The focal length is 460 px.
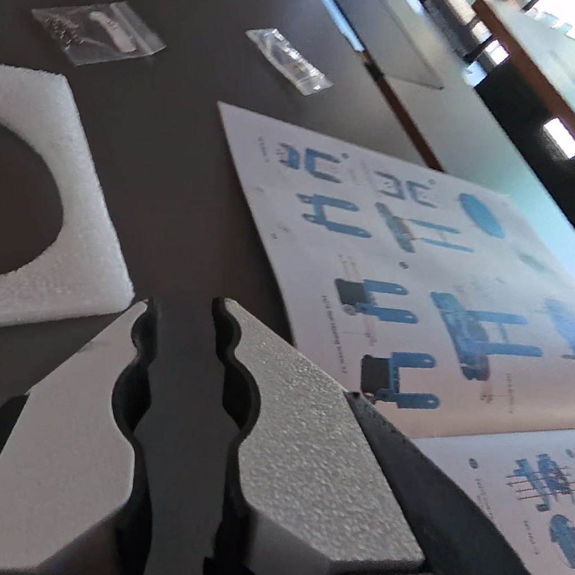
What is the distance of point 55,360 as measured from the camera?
14.3cm

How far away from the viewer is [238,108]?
29.2cm

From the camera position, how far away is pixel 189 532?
139 millimetres

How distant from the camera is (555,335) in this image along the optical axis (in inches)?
12.70

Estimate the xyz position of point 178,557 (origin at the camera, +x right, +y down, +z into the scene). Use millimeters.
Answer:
(-35, 86, 132)

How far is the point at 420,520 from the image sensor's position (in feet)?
0.233

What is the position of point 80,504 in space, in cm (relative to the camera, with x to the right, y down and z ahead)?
(-3.2, 3.4, 6.3)

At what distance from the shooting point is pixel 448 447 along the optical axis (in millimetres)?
230

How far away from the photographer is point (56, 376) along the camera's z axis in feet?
0.296

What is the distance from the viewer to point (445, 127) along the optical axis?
0.462 meters

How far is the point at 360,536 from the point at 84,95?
232mm

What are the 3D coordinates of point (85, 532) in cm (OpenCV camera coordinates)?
(-3.0, 3.6, 5.9)

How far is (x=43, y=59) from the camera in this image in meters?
0.219
